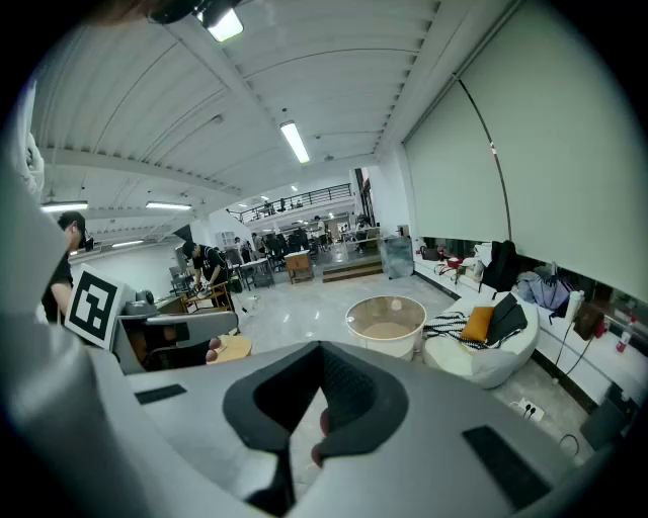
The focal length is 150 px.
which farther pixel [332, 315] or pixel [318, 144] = pixel [318, 144]
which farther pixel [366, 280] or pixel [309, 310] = pixel [366, 280]
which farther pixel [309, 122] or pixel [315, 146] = pixel [315, 146]
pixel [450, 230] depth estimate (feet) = 5.7
